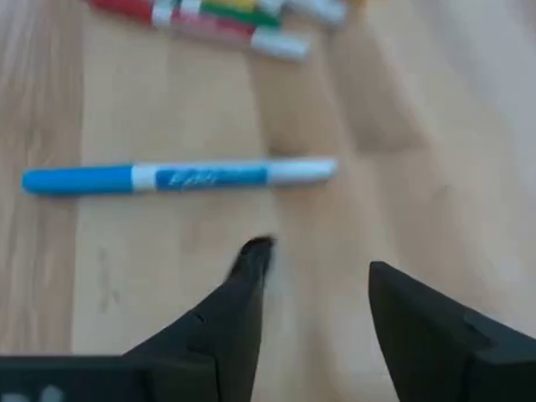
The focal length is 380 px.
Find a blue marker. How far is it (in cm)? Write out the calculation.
Pixel: (141, 177)
Endpoints: (22, 182), (335, 169)
Size in pixels = √((335 − 22)² + (182 − 169)²) = 313 px
Actual size ≈ 13.7 cm
Depth = focal length × actual size ÷ size in pixels = 380 × 13.7 ÷ 313 = 16.6 cm
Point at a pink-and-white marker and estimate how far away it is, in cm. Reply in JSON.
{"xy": [207, 27], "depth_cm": 20.9}
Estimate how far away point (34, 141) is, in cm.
18.0
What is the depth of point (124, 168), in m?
0.164
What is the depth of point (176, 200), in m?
0.170
